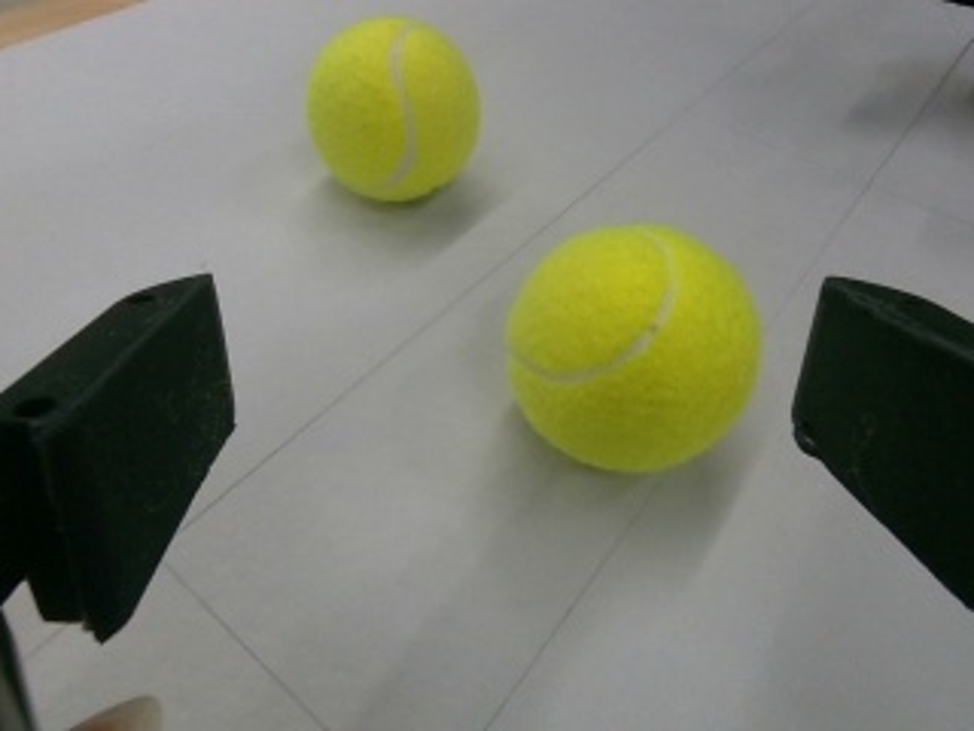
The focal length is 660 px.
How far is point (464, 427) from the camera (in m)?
0.196
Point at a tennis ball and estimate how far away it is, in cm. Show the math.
Location: (631, 318)
Edge pixels: (509, 348), (759, 348)
Apparent size = 759 - 509 = 250 px
Real size ≈ 6.1 cm
Depth = focal length · real size / apparent size = 660 · 6.1 / 250 = 16.1 cm
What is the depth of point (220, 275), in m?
0.235
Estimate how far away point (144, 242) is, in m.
0.245
